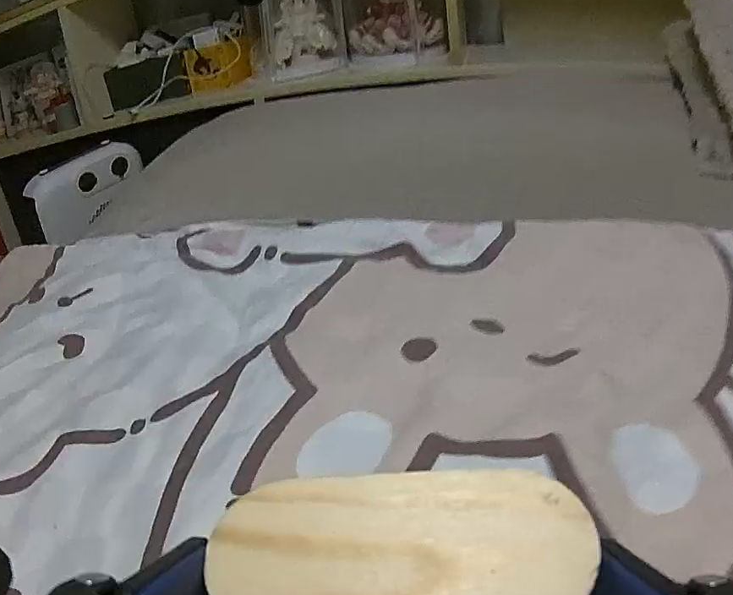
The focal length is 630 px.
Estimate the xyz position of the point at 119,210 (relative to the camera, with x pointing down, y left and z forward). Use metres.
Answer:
(-0.113, 0.301, 0.728)

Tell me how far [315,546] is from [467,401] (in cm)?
24.7

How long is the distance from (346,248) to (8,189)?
1.102 meters

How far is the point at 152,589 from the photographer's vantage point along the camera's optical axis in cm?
10.0

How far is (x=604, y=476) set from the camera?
29.0 centimetres

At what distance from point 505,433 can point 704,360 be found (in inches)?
5.41

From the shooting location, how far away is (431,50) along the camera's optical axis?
1.021 m

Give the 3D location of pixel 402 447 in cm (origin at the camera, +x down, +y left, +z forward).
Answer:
(8.0, -1.9, 33.0)

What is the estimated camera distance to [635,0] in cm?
104.5

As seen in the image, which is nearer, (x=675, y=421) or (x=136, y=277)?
(x=675, y=421)

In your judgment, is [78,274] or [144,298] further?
[78,274]

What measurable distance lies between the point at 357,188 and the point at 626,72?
0.548 m

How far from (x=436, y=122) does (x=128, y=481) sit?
62.5 cm

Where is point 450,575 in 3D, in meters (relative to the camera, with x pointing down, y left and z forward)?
(0.050, -0.015, 0.106)

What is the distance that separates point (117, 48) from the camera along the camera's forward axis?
3.823ft

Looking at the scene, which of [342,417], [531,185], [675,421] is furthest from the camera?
[531,185]

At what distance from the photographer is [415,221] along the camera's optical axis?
0.583 m

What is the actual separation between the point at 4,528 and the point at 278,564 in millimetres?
287

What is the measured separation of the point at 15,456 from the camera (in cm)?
36.0

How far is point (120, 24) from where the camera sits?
116.8 cm

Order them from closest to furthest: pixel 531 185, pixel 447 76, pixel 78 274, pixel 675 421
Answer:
pixel 675 421, pixel 78 274, pixel 531 185, pixel 447 76

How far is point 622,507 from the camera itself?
0.272 m

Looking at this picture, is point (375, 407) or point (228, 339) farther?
point (228, 339)
